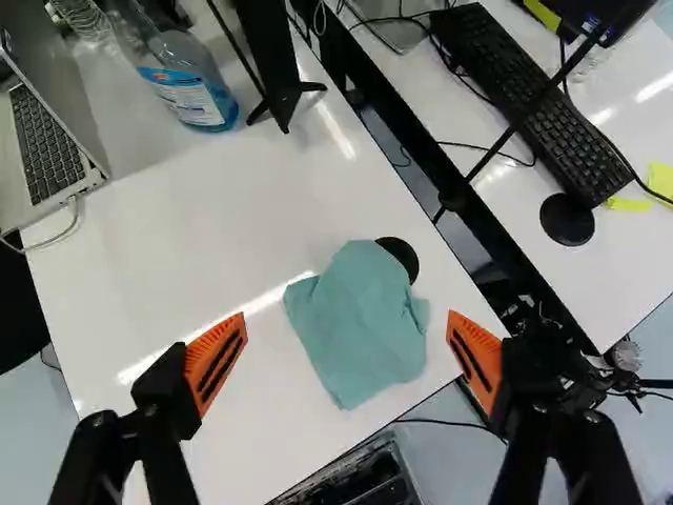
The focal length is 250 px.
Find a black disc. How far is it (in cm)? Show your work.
Position in the image: (566, 220)
Edges: (541, 205), (590, 236)
Span in pixels = sqrt((590 - 541)^2 + (236 - 205)^2) = 58 px
Real span: about 9.1 cm
Depth = focal length * real span / span in pixels = 250 * 9.1 / 58 = 39.2 cm
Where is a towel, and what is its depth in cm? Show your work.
Position in the image: (359, 321)
Edges: (332, 258), (394, 382)
Span in pixels = sqrt((394 - 332)^2 + (382 - 258)^2) = 139 px
Real span: about 19.2 cm
Depth = focal length * real span / span in pixels = 250 * 19.2 / 139 = 34.5 cm
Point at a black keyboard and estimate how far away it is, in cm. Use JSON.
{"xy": [566, 142], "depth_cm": 40.1}
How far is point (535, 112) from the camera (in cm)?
41.8
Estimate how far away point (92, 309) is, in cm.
37.4
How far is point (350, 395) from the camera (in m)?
0.343
